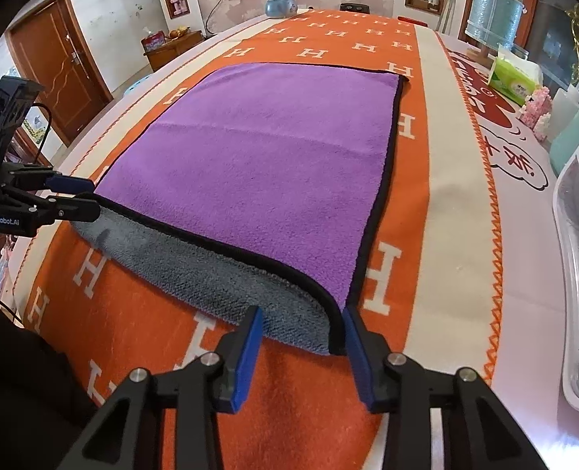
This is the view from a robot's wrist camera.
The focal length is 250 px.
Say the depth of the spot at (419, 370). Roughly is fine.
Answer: That's 6cm.
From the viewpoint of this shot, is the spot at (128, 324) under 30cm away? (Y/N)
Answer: Y.
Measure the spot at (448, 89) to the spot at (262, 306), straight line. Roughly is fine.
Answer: Somewhere around 39cm.
